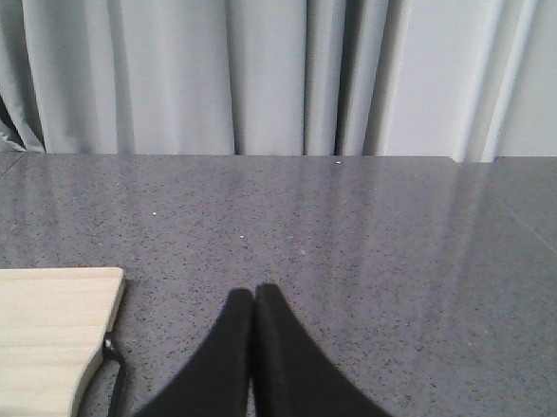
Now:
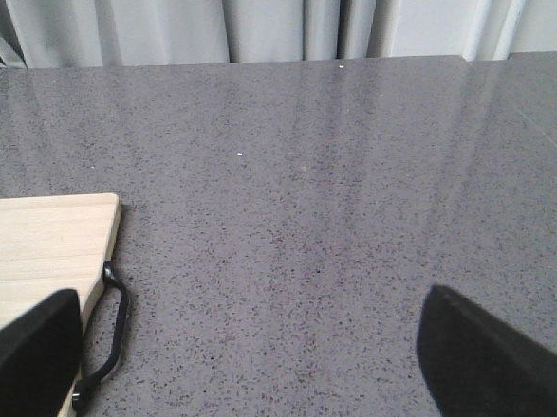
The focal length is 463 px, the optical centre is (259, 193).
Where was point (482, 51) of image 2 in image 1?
[470, 154]
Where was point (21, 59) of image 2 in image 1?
[42, 144]
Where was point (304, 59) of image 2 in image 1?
[304, 154]
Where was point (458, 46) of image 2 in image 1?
[448, 149]
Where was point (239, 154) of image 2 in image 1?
[241, 237]
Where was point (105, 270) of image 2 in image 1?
[106, 341]
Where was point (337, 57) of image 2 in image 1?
[335, 153]
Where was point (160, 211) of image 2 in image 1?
[163, 287]
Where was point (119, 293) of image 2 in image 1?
[117, 365]
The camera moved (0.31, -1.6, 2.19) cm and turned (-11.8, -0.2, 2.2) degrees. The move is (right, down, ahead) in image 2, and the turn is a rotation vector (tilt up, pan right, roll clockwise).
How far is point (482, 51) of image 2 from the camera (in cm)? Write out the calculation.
In image 1: (470, 154)
Lens distortion: small
Corrected for the turn = (470, 154) rotated by (11.8, 0.2, -2.2) degrees = (477, 46)
Disparity in x = 477 - 482 = -5 px, too small to triangulate
Depth ≈ 71.0 cm
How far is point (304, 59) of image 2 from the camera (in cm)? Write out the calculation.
In image 1: (304, 154)
Lens distortion: small
Corrected for the turn = (304, 154) rotated by (11.8, 0.2, -2.2) degrees = (304, 53)
Disparity in y = 53 - 59 = -6 px, too small to triangulate
Depth ≈ 70.8 cm
